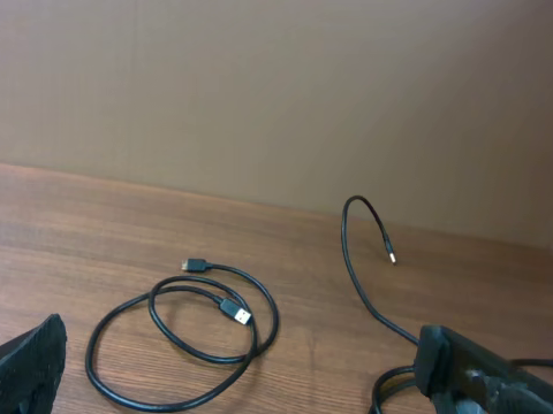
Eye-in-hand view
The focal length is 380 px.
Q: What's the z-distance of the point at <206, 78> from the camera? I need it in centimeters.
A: 55.6 centimeters.
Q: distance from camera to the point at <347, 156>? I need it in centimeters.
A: 61.3 centimeters.
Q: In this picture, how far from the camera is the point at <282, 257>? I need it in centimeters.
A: 49.4 centimeters.
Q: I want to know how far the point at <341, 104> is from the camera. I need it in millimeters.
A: 577 millimeters.
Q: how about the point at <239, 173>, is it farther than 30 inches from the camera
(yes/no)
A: No.
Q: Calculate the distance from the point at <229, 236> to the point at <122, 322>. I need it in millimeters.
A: 208 millimeters.
